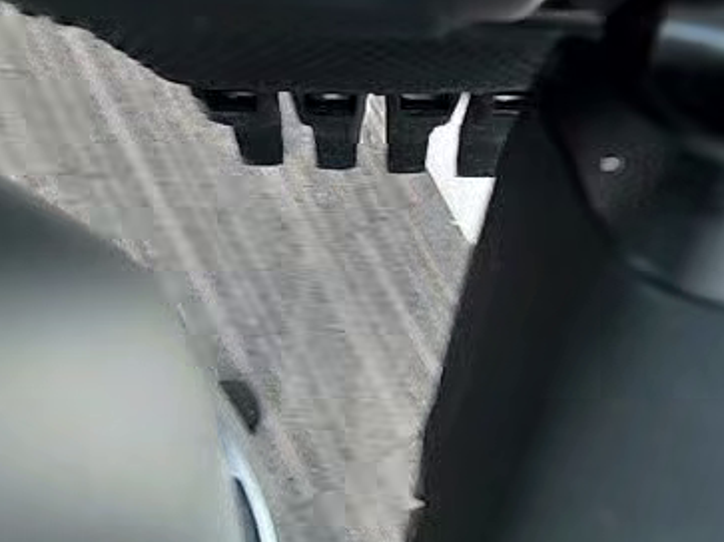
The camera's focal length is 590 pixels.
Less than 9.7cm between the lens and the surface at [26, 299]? yes
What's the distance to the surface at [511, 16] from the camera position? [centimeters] About 5.4cm from the camera.
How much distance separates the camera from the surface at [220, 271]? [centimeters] The surface at [220, 271] sits about 59.6cm away.
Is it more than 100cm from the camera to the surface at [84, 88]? no
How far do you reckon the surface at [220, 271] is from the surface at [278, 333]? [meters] roughly 0.085m
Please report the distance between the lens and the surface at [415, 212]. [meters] 0.644m.
